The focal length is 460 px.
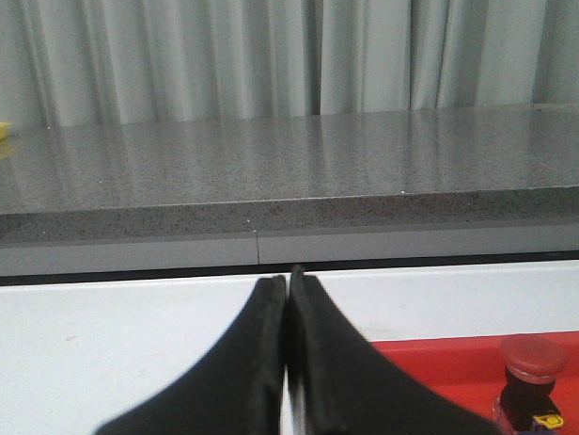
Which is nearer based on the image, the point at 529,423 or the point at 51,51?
the point at 529,423

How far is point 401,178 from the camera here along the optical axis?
592 millimetres

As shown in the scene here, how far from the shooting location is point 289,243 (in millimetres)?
564

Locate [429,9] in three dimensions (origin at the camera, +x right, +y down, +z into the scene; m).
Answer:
(0.324, -0.481, 1.071)

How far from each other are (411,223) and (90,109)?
87.9cm

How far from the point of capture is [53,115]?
111.5 cm

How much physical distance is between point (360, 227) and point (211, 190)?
192 mm

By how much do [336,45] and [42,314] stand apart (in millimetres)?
856

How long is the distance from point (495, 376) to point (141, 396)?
0.952ft

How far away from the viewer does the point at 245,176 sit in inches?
25.09

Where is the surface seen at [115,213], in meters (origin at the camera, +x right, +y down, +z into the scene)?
(-0.203, -0.005, 0.540)

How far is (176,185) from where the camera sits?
61.1 cm

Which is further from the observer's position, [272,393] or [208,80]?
[208,80]

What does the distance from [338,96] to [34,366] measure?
2.928ft

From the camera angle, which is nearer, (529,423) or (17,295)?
(529,423)

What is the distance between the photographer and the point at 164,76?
3.618 ft

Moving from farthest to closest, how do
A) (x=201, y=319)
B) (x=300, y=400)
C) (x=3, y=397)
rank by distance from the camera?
(x=201, y=319) > (x=3, y=397) > (x=300, y=400)

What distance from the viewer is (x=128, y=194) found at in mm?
586

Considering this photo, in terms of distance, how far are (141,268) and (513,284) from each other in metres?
0.438

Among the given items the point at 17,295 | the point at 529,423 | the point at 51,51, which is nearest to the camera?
the point at 529,423

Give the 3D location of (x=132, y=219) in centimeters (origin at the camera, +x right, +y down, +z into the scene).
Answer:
(-18.4, 0.3, 54.4)

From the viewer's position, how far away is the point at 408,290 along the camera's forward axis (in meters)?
0.528

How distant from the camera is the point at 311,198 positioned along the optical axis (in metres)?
0.540
